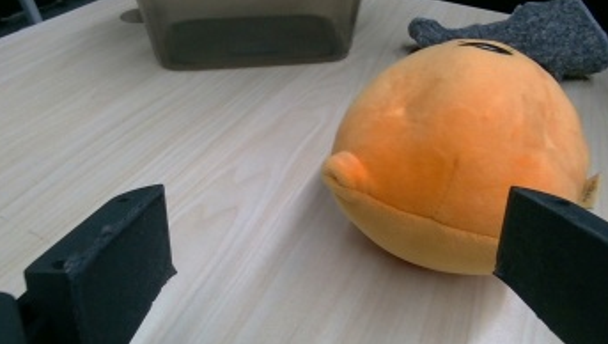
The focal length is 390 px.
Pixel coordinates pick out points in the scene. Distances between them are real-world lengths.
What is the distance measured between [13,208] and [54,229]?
0.04 metres

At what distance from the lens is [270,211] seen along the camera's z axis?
0.25m

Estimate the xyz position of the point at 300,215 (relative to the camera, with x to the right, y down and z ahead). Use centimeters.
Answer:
(-0.2, 2.8, 25.0)

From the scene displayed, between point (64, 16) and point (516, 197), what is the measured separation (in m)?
0.54

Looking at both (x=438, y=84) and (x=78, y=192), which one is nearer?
(x=438, y=84)

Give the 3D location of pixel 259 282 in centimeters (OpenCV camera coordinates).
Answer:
(-2.5, 6.2, 21.4)

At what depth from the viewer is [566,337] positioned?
0.259 feet

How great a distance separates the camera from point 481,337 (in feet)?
0.64

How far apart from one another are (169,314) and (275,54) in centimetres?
26.5

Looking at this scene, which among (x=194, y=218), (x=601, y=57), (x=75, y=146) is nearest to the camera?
(x=194, y=218)

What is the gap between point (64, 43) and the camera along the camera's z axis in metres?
0.41

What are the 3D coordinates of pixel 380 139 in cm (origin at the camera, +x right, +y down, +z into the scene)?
(3.6, -1.5, 18.2)

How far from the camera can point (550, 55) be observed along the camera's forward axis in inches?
14.40

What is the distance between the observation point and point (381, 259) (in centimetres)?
22.8

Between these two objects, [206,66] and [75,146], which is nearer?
[75,146]

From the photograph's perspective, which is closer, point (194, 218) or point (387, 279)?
point (387, 279)

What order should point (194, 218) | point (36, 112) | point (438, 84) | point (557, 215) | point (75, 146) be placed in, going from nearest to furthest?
1. point (557, 215)
2. point (438, 84)
3. point (194, 218)
4. point (75, 146)
5. point (36, 112)

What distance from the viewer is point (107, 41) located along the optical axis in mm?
417

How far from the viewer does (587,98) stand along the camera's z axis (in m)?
0.36

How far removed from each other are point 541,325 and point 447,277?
5.1 centimetres

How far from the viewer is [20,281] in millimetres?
209

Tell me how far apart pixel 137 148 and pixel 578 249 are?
0.28m

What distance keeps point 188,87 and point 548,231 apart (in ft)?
1.07
